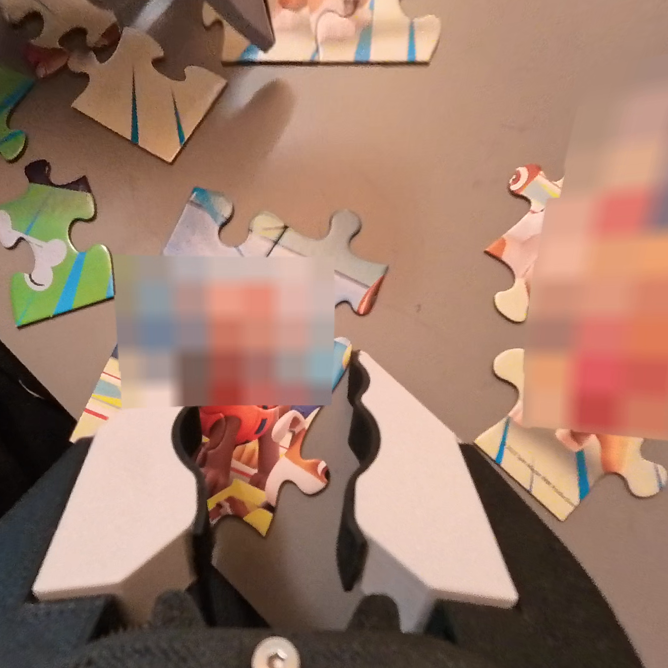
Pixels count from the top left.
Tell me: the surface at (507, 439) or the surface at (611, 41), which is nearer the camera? the surface at (507, 439)
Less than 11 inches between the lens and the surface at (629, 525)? yes
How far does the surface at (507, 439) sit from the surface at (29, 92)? 10.0 inches
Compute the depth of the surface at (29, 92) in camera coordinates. 7.2 inches
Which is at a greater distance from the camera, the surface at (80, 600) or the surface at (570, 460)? the surface at (570, 460)
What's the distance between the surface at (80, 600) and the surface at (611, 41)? 10.0 inches
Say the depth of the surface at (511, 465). 5.9 inches
